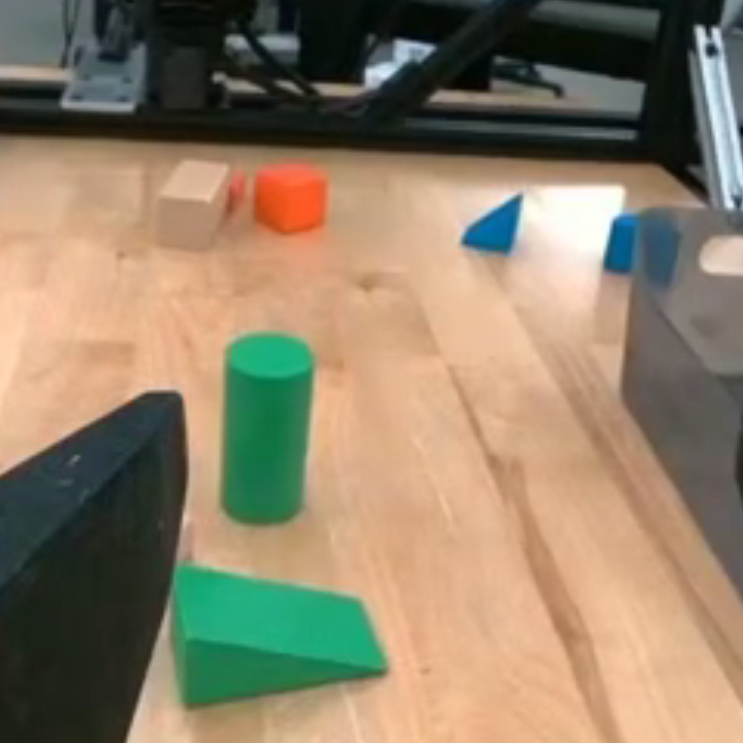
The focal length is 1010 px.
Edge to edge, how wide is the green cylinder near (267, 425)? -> around 2.8 cm
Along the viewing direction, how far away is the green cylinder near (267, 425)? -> around 32.7 cm
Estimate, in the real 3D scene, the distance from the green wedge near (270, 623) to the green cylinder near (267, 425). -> around 6.6 cm
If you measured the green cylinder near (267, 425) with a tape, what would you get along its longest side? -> around 6.5 cm
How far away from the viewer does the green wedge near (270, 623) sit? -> around 28.3 cm
